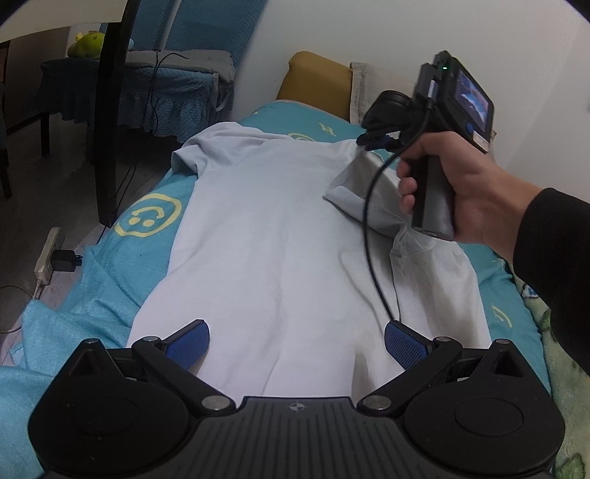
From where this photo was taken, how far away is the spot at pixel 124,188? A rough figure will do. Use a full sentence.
From where the picture was taken, the spot at pixel 124,188 is about 32 inches away.
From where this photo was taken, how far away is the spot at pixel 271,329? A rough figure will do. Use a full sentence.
From where the picture was taken, the spot at pixel 271,329 is about 7 inches away.
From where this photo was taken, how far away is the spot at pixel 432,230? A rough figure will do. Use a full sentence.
From where the picture was taken, the spot at pixel 432,230 is about 8 inches away.
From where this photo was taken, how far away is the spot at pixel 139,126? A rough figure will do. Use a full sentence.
From where the picture was taken, the spot at pixel 139,126 is about 28 inches away.
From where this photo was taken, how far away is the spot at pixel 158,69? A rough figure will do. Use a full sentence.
From where the picture was taken, the spot at pixel 158,69 is about 23 inches away.
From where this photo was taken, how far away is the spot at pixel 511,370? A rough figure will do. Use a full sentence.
From where the picture was taken, the spot at pixel 511,370 is about 3 inches away.
